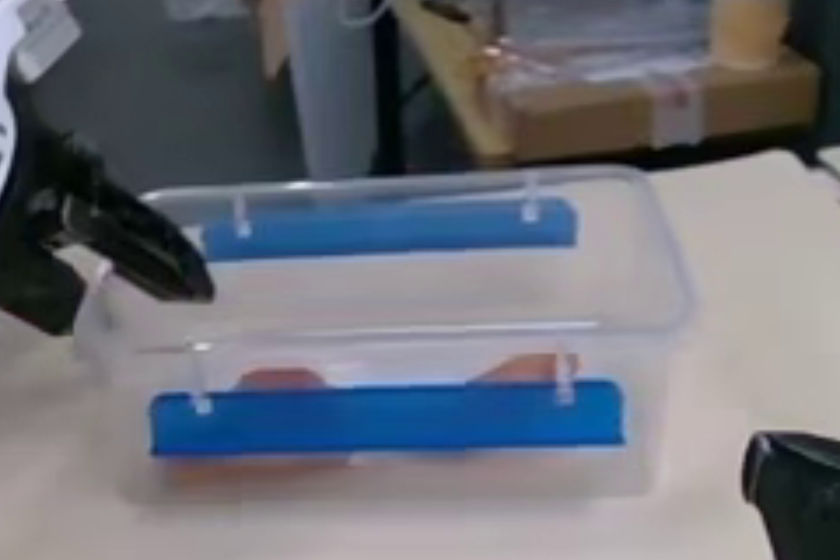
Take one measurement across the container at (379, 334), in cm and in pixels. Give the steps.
Physical size ≈ 18.6 cm
Opposite edges: (78, 337), (684, 331)
Size in the image = √((684 − 78)² + (337 − 331)²) = 606 px
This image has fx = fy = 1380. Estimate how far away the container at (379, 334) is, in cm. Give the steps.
Distance from the camera = focal length × physical size / size in the image = 1380 × 18.6 / 606 = 42.4 cm
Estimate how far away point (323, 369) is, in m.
0.416
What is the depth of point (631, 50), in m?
1.002
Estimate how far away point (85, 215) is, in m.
0.454
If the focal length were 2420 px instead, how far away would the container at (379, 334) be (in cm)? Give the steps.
Distance from the camera = focal length × physical size / size in the image = 2420 × 18.6 / 606 = 74.3 cm
